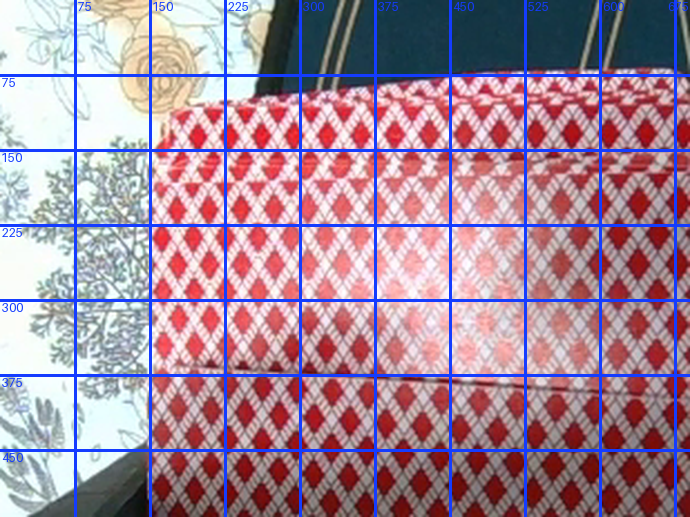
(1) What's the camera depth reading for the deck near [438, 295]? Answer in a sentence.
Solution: Measured from the camera, the deck near [438, 295] is 10.7 centimeters away.
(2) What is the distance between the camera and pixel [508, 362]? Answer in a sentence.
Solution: Along the camera's viewing axis, pixel [508, 362] is 10.3 centimeters out.
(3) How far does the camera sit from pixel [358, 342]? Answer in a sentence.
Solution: From the viewpoint of this photo, pixel [358, 342] is 10.8 centimeters away.
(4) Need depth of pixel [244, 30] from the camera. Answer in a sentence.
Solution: The z-distance from the camera to pixel [244, 30] is 33.0 centimeters.
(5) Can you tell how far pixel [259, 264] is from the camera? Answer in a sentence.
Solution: The camera is separated from pixel [259, 264] by 11.4 centimeters.
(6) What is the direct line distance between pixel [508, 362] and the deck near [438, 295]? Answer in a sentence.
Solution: The segment joining pixel [508, 362] and the deck near [438, 295] has a length of 1.1 centimeters.
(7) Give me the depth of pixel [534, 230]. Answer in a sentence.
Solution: Looking through the camera, pixel [534, 230] is about 10.5 centimeters away.
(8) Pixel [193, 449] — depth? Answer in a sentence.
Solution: The camera is separated from pixel [193, 449] by 11.2 centimeters.
